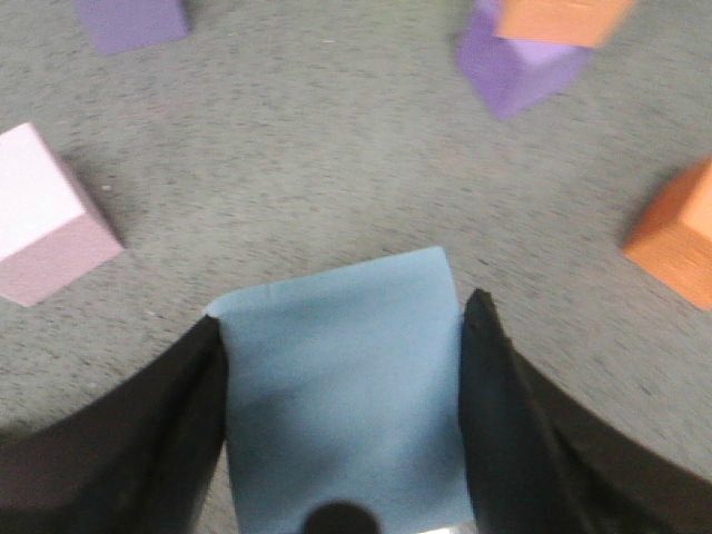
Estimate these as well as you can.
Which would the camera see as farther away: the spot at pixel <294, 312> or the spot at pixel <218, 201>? spot at pixel <218, 201>
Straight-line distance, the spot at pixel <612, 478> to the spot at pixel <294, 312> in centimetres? 6.8
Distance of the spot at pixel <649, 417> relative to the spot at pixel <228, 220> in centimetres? 27.1
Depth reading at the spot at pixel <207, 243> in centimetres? 33.0
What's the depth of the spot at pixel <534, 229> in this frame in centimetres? 34.7
